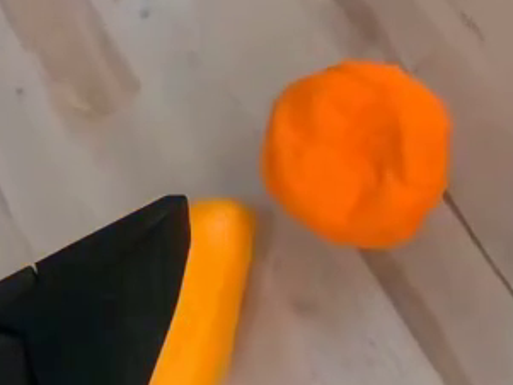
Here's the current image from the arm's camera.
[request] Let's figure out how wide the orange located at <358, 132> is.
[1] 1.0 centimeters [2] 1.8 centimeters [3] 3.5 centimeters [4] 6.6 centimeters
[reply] 4
